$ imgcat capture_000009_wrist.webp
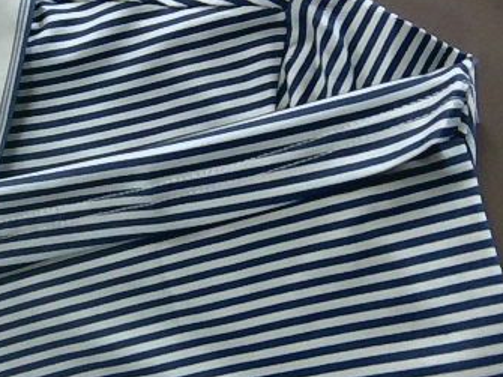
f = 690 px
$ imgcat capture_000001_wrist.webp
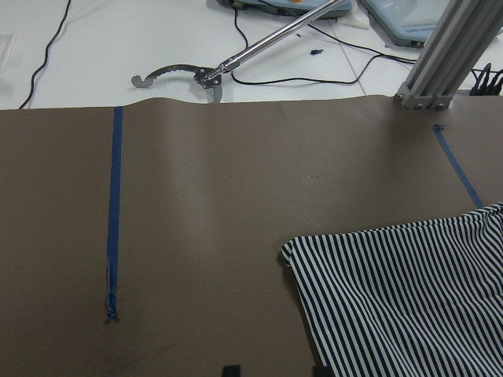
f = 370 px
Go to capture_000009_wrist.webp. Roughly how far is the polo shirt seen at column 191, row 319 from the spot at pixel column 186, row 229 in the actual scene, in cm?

Approximately 3.6 cm

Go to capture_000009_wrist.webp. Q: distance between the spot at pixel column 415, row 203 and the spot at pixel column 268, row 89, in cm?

Approximately 7.2 cm

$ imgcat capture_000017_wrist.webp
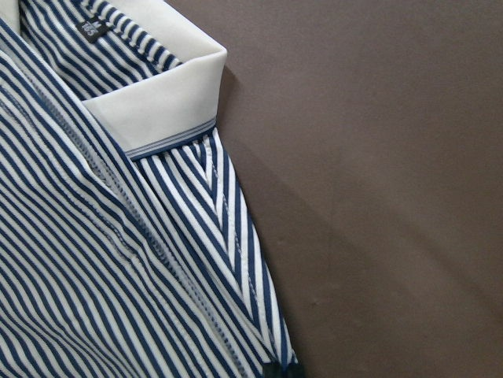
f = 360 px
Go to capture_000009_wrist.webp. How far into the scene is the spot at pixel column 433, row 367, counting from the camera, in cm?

Approximately 27.7 cm

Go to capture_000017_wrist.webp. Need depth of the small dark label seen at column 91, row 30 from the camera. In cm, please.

Approximately 20.6 cm

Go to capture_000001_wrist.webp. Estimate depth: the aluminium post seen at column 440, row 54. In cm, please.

Approximately 42.3 cm

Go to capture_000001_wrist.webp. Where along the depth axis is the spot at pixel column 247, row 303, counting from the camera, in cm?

Approximately 32.4 cm

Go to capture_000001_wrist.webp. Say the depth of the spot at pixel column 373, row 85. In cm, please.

Approximately 69.4 cm

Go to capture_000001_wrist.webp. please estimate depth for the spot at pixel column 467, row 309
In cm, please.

Approximately 34.0 cm

